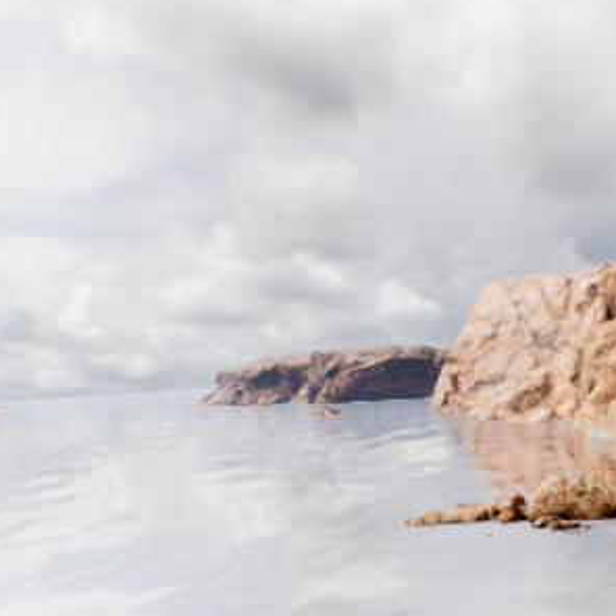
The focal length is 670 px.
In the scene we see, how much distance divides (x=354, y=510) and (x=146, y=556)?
568 inches

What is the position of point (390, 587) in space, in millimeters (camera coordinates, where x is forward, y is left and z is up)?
(29324, -3865, -13102)

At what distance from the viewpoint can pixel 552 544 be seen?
33.4m

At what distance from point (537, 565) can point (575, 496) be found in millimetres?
9696

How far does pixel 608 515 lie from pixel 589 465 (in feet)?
68.0

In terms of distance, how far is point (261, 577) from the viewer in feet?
109

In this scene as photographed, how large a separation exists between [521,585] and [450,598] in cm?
346

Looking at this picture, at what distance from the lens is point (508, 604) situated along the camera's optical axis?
2556 centimetres

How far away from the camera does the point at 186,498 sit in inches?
2274

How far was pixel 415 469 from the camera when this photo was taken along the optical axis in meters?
62.8

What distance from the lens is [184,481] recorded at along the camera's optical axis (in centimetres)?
6714

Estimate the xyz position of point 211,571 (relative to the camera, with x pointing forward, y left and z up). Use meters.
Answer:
(35.17, 4.96, -14.15)

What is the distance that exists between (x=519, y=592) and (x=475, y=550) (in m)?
7.01

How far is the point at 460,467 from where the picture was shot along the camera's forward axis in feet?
202

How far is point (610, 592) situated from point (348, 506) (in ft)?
81.2

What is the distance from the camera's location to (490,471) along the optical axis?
190ft

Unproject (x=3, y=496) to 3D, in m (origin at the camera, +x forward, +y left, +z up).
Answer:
(67.60, 28.29, -18.55)

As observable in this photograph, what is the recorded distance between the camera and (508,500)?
1715 inches
